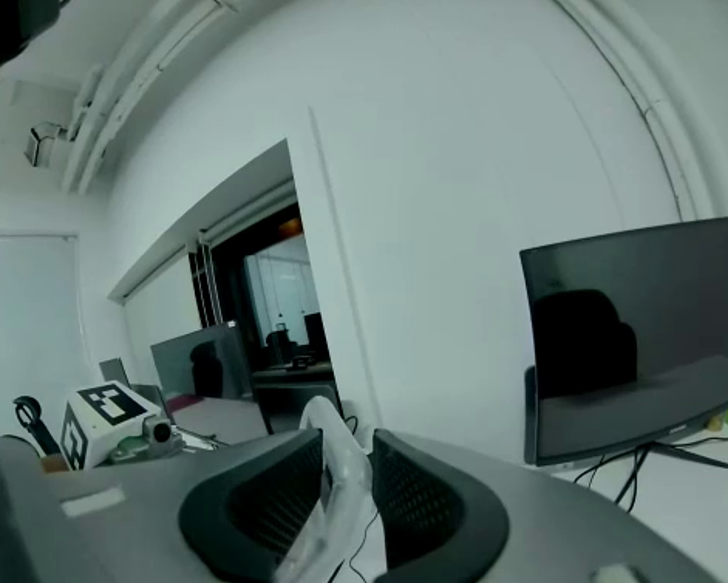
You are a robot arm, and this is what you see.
Check if the point at 439,248 is closer to camera than the point at 289,333.
=> Yes
What's the depth to the point at 513,348? [millimetres]
=> The camera sees the point at 513,348 at a depth of 516 mm.
Need to know the nearer one: the point at 419,452 or the point at 521,240.
=> Looking at the point at 419,452 and the point at 521,240, what sits nearer the lens is the point at 419,452.
Depth reading at the point at 142,419? [millimetres]
=> The depth of the point at 142,419 is 139 mm.
Along the viewing direction, how far away is the point at 456,436? [millimetres]
=> The distance from the camera to the point at 456,436 is 548 mm.
